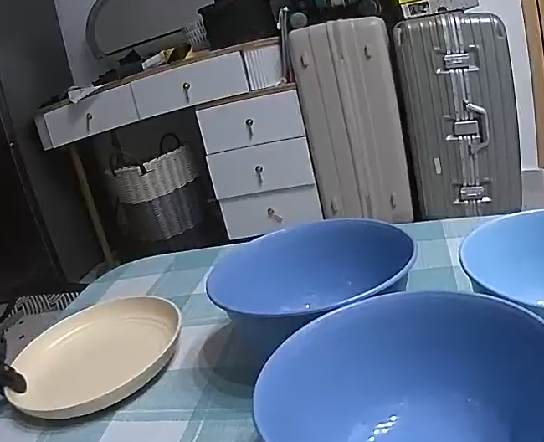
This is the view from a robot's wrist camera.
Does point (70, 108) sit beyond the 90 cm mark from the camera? yes
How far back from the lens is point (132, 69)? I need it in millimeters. 1685 mm
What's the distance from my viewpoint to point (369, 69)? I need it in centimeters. 149.1 cm
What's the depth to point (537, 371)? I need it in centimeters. 24.7 cm
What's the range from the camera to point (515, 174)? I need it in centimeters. 150.2 cm
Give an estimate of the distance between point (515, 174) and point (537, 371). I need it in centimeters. 142.2 cm
